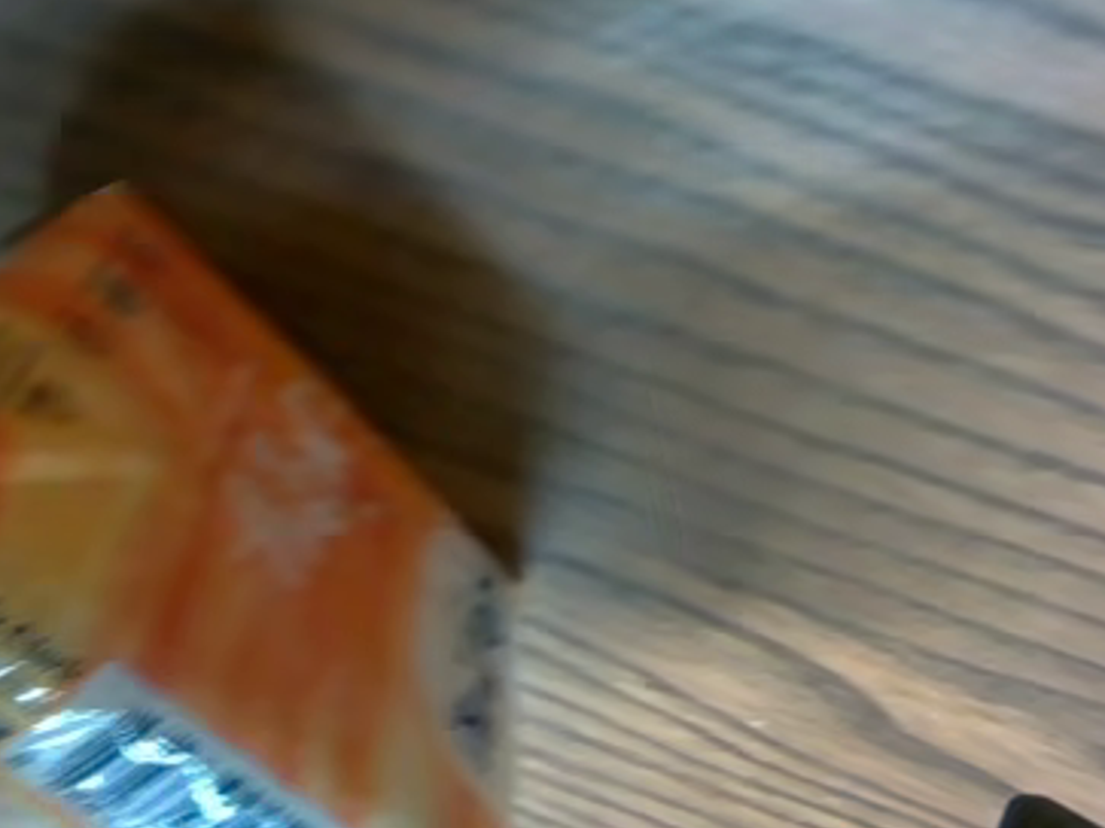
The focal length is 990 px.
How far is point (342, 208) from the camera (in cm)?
10.9
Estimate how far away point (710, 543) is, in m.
0.134
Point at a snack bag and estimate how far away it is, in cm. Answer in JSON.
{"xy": [95, 543], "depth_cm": 7.9}
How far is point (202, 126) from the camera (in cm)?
10.4
